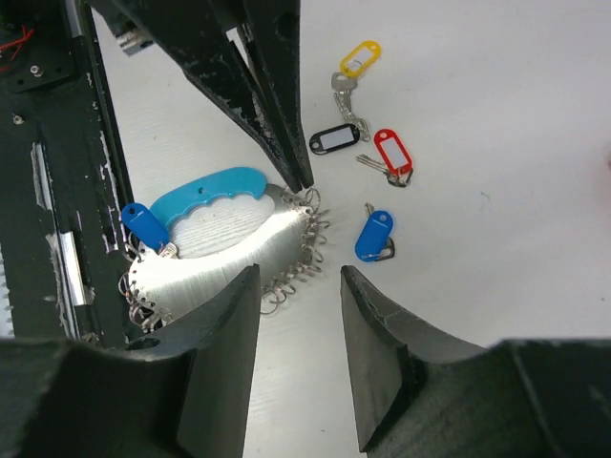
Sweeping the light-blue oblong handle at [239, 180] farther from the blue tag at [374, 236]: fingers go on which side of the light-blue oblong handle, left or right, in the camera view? right
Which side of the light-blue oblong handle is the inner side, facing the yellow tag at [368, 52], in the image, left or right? right
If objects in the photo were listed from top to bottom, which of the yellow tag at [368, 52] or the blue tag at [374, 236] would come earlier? the yellow tag
